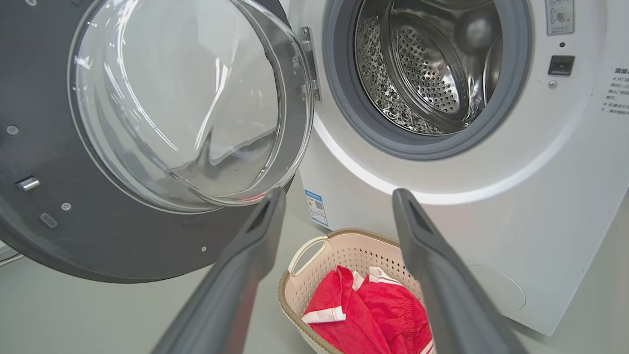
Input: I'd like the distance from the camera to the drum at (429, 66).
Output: 70.9 centimeters
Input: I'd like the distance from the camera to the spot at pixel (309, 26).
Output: 49.4 centimeters
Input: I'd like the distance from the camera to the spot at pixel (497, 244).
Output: 41.2 centimeters
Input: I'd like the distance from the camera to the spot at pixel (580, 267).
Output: 34.1 centimeters
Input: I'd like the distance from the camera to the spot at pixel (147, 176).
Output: 30.5 centimeters
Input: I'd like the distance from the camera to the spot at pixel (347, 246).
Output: 57.1 centimeters
